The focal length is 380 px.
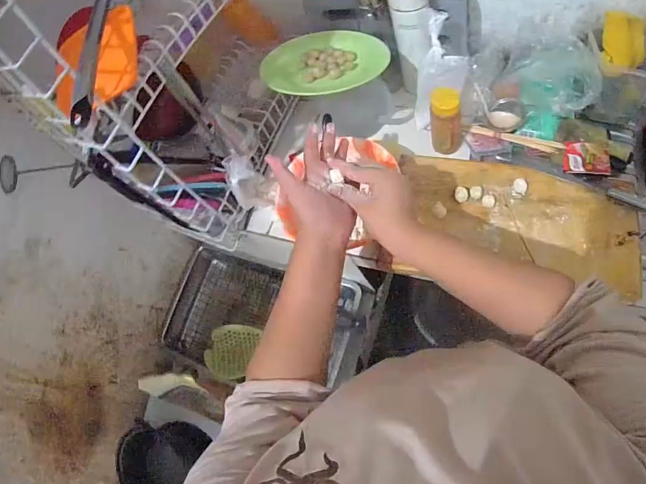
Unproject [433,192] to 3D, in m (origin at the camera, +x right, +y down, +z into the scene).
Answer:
(0.164, -0.074, 0.540)

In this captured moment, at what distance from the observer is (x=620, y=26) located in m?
0.37

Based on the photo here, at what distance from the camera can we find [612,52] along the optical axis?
0.41 metres

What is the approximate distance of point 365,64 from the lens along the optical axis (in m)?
0.53

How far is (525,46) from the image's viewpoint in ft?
1.59

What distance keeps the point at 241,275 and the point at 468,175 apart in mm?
604

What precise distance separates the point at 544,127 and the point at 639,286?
313mm

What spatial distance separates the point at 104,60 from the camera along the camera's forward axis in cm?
34.6

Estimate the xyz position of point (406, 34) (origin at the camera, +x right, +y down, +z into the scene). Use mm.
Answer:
(130, -340, 542)

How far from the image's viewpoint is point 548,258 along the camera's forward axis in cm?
45.6

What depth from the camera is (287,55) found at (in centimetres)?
57.5

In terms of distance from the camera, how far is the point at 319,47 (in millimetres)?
570

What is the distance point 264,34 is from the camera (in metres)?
0.72

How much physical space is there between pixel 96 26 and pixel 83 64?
0.245ft

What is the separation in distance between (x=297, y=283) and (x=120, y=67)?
312 millimetres

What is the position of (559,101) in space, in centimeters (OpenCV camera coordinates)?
(35.7, -21.2, 46.2)
